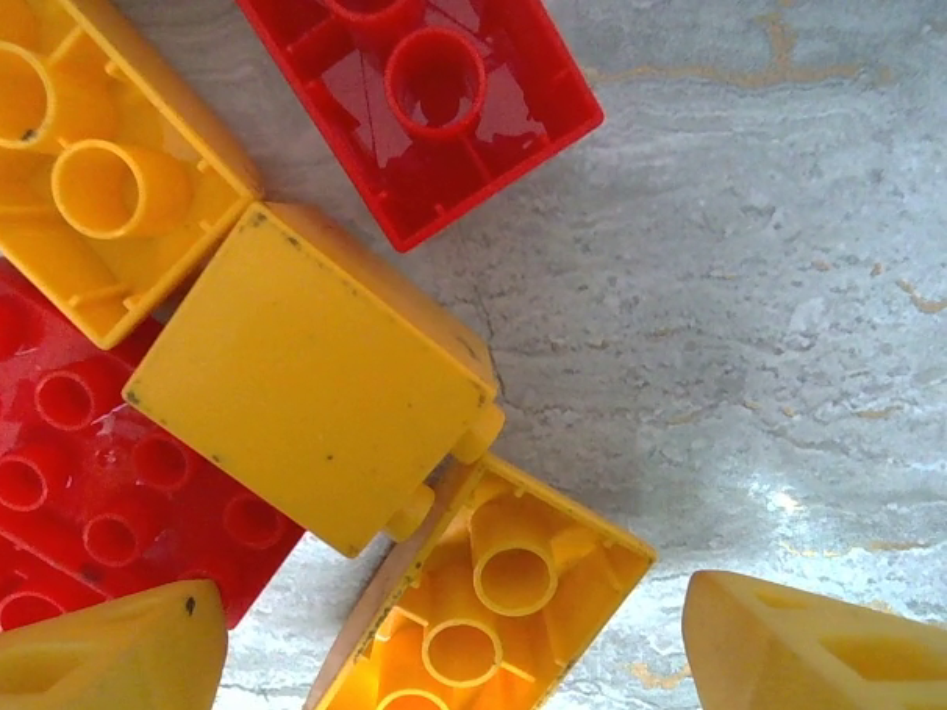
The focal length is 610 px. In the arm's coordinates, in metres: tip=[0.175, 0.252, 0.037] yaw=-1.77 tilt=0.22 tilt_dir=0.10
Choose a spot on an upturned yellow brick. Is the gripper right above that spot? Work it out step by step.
Upturned yellow brick: at (486, 602)
Going straight down, the gripper lands at: (457, 585)
Gap right in the image ≈ 0.005 m
Gap up in the image ≈ 0.000 m
Image right, in the arm's axes = (cos(yaw), sin(yaw)) = (cos(-1.77), sin(-1.77)) = (-0.198, -0.980)
Image up, in the arm's axes = (-sin(yaw), cos(yaw)) = (0.980, -0.198)
Move = gap right * image right + gap up * image up = 0.005 * (-0.198, -0.980) + 0.000 * (0.980, -0.198) = (-0.001, -0.005) m
Goal = tip + move = (0.175, 0.252) + (-0.001, -0.005) = (0.174, 0.247) m
Length of the move = sqrt((-0.001)^2 + (-0.005)^2) = 0.005 m
Lined up (within 0.02 m)? 0.005 < 0.02, so yes
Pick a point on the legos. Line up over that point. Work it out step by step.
Legos: at (314, 376)
Going straight down, the gripper lands at: (457, 585)
Gap right in the image ≈ -0.016 m
Gap up in the image ≈ 0.039 m
Image right, in the arm's axes = (cos(yaw), sin(yaw)) = (cos(-1.77), sin(-1.77)) = (-0.198, -0.980)
Image up, in the arm's axes = (-sin(yaw), cos(yaw)) = (0.980, -0.198)
Move = gap right * image right + gap up * image up = -0.016 * (-0.198, -0.980) + 0.039 * (0.980, -0.198) = (0.041, 0.008) m
Goal = tip + move = (0.175, 0.252) + (0.041, 0.008) = (0.216, 0.260) m
Length of the move = sqrt(0.041^2 + 0.008^2) = 0.042 m
Lined up to begin with (within 0.02 m)? 0.042 >= 0.02, so no
